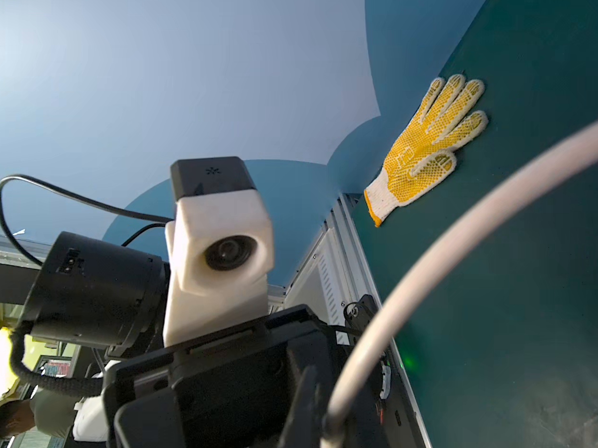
**Question:** Depth estimate for the yellow glove seen at column 428, row 147, please.
[A] 0.246 m
[B] 0.417 m
**Answer:** [B]

**Question:** What's the length of the vector from the surface at column 320, row 259 to the yellow glove seen at column 428, row 147?
[A] 0.214 m
[B] 0.302 m
[C] 0.151 m
[D] 0.107 m
**Answer:** [B]

**Question:** How much larger is the depth of the surface at column 235, row 138 than that of the surface at column 180, row 363?
[A] 0.774 m
[B] 1.534 m
[C] 0.391 m
**Answer:** [C]

**Question:** Which is closer: the surface at column 107, row 260, the surface at column 320, row 259?
[A] the surface at column 320, row 259
[B] the surface at column 107, row 260
**Answer:** [B]

**Question:** What distance separates the surface at column 513, row 352 from the camera?
[A] 0.550 m
[B] 0.273 m
**Answer:** [B]

**Question:** Compared with the surface at column 413, row 350, is the surface at column 274, row 140 farther from the camera?
[A] Yes
[B] No
**Answer:** [A]

